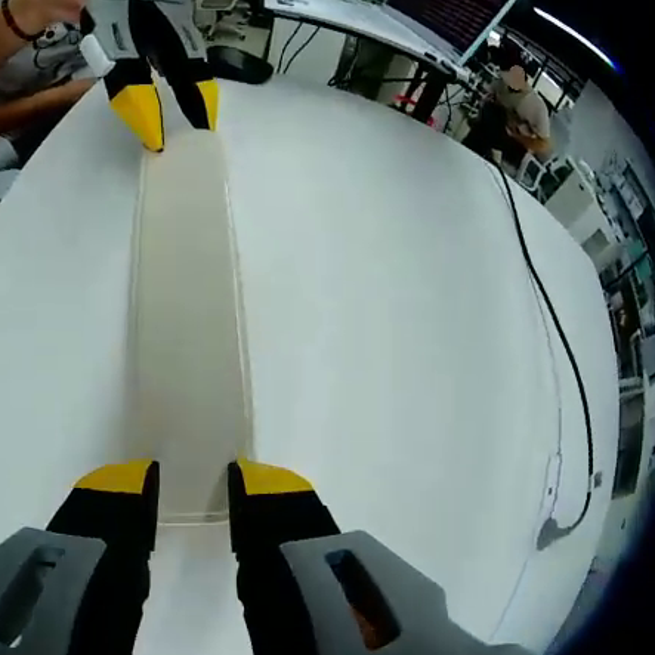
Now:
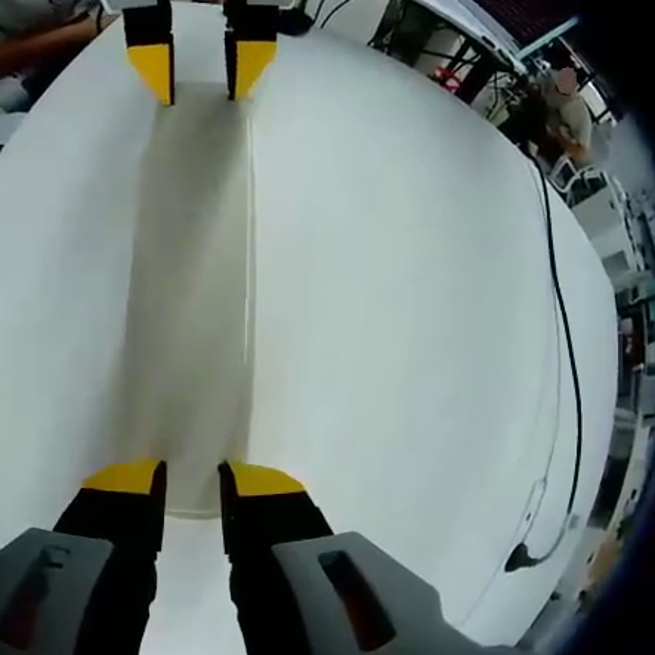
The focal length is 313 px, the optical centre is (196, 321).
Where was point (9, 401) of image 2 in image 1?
[13, 415]
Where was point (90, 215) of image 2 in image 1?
[87, 246]
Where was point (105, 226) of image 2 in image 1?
[100, 255]
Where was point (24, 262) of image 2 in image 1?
[27, 289]
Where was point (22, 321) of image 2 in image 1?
[27, 340]
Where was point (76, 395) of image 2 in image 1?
[78, 404]
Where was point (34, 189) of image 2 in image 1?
[35, 228]
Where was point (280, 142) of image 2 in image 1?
[247, 175]
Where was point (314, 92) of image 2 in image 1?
[274, 130]
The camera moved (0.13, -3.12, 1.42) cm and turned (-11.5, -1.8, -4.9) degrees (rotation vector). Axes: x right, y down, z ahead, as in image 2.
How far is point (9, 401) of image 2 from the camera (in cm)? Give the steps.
In image 1: (13, 415)
Lens distortion: too large to triangulate
Estimated depth: about 15.0 cm
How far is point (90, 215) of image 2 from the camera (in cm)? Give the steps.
In image 1: (87, 246)
Lens distortion: too large to triangulate
Estimated depth: about 16.9 cm
